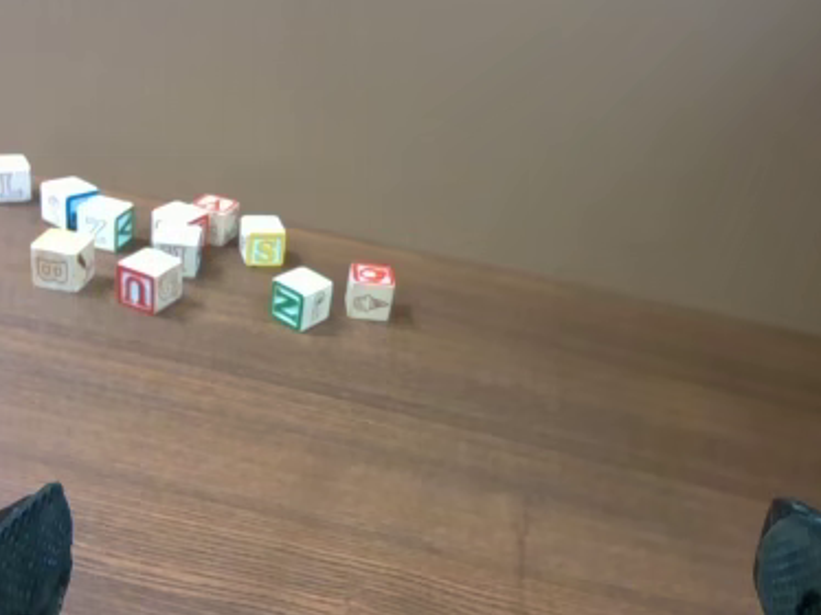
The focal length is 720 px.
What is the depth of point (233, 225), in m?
0.57
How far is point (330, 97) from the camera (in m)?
0.58
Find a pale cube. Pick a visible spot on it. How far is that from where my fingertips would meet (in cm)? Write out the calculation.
Where the fingertips would meet: at (413, 531), depth ≈ 9.5 cm
Pale cube: at (150, 286), depth ≈ 45.2 cm
Forward = object depth − fingertip depth = 45.2 − 9.5 = 35.7 cm
Right of the fingertips ≈ -16.8 cm
Down from the fingertips ≈ -2.4 cm
Total distance = √(forward² + right² + down²) = √(35.7² + (-16.8)² + (-2.4)²) = 39.5 cm
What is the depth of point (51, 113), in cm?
60.5
